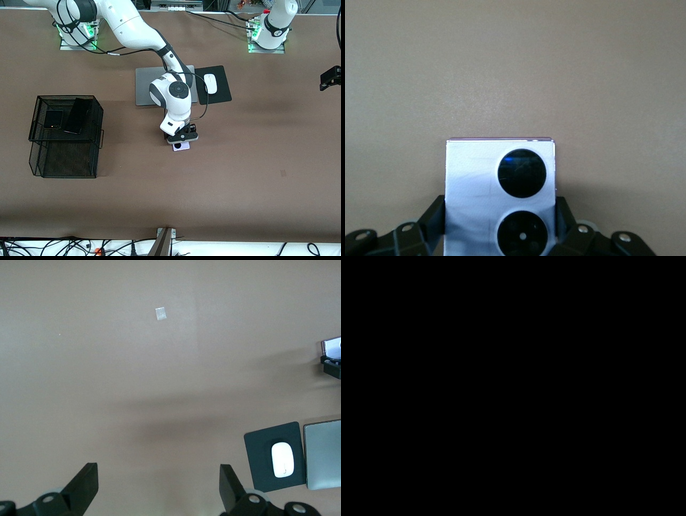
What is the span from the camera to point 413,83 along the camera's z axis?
16.5 cm

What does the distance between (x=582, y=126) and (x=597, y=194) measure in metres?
0.052

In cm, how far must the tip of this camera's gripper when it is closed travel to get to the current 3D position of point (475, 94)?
9.0

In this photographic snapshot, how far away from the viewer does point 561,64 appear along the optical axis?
0.550 ft

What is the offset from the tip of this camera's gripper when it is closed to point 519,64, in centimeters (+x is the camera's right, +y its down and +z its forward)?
(1.3, -11.2, 0.4)

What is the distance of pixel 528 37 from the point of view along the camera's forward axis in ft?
0.559

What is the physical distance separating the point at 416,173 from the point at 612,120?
0.157 meters

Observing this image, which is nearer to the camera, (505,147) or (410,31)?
(505,147)

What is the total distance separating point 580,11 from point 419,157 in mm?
177

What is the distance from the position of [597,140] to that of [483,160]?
0.089 metres

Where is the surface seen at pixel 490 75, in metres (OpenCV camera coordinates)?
(-0.021, -0.043, 0.166)

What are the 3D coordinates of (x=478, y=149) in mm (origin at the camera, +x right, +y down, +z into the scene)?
(-27, 14, 143)

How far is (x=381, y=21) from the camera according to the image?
0.171m

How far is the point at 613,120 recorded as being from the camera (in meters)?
0.162

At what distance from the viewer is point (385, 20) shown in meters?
0.171

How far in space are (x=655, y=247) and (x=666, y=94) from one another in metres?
0.118

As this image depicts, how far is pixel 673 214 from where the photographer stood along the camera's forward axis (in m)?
0.154

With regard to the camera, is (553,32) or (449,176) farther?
(553,32)

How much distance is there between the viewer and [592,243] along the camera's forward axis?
9.8 cm

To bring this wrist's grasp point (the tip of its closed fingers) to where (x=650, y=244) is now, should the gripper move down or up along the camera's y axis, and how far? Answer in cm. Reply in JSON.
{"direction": "down", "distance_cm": 2.6}

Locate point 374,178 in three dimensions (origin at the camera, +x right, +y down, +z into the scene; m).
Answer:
(-0.108, 0.038, 0.155)

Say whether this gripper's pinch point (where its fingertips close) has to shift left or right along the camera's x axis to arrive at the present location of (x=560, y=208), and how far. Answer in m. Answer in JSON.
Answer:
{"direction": "right", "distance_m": 0.039}

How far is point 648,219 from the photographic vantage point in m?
0.153

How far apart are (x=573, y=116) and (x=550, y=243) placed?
0.092 metres
